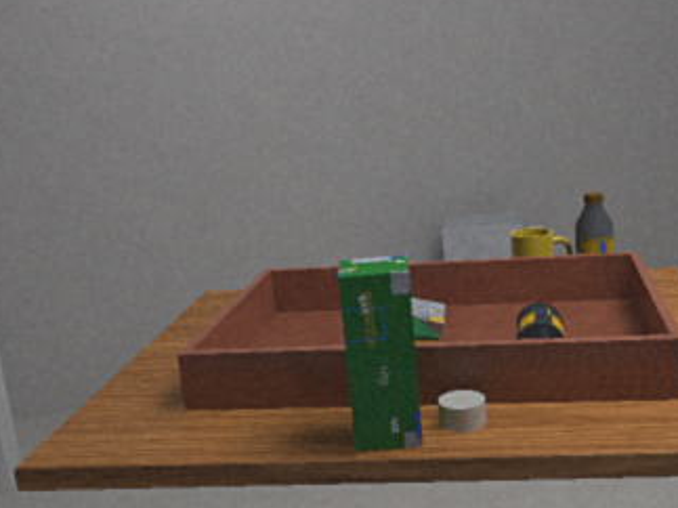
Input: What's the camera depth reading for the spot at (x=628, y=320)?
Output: 126.4 centimeters.
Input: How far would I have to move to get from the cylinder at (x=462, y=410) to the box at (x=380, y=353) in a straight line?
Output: 12.2 centimeters.
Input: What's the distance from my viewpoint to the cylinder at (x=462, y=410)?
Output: 96.4 centimeters.
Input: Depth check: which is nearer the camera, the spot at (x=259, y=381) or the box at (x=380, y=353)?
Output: The box at (x=380, y=353).
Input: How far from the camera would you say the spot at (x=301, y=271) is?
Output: 145.2 centimeters.
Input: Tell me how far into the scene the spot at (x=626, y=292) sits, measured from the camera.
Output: 135.8 centimeters.
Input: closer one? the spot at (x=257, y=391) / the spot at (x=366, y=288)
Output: The spot at (x=366, y=288).
